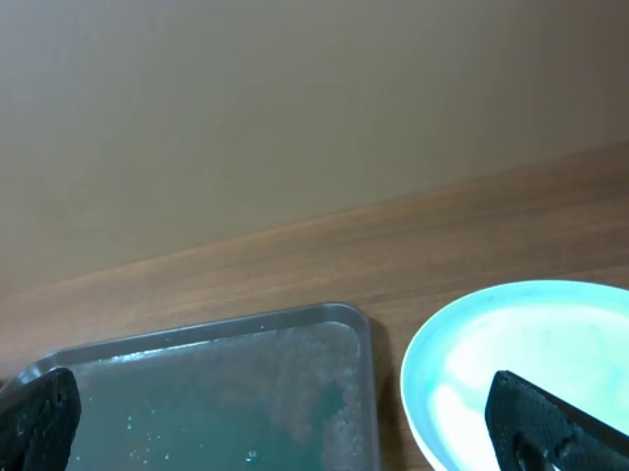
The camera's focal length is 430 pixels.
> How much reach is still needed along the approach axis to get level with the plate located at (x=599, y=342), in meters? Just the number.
0.155
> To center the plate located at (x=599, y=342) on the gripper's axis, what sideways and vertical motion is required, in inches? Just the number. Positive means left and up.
[-8.2, -4.4]
